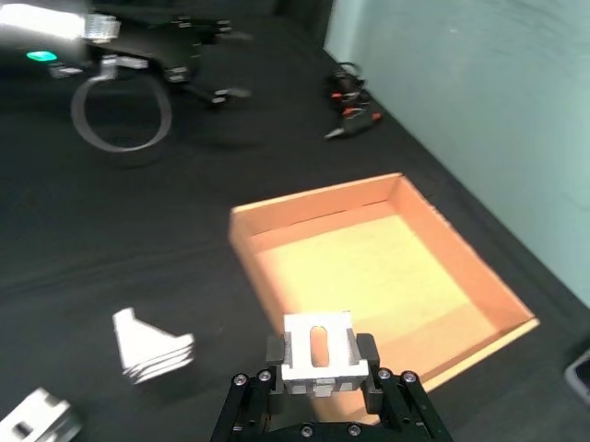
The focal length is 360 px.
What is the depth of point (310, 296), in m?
0.325
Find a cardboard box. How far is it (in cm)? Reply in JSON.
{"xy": [363, 248], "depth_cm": 37.9}
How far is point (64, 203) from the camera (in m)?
0.335
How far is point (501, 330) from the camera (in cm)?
34.2
